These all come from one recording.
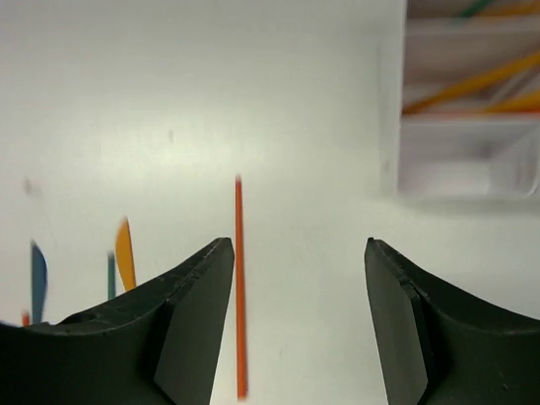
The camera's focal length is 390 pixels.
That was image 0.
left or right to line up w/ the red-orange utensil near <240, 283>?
Looks like left.
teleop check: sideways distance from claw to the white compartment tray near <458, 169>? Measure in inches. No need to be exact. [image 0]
For the white compartment tray near <458, 169>: 5 inches right.
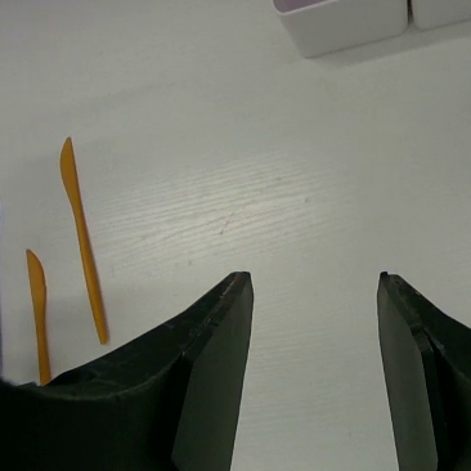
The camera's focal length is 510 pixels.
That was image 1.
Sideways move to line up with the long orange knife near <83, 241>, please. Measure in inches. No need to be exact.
Around 8 inches left.
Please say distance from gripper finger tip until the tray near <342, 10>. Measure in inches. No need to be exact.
It's 10 inches.
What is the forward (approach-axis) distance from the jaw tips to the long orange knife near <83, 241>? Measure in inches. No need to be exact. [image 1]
7 inches along the approach axis.
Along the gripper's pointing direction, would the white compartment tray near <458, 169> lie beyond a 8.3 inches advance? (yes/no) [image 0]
No
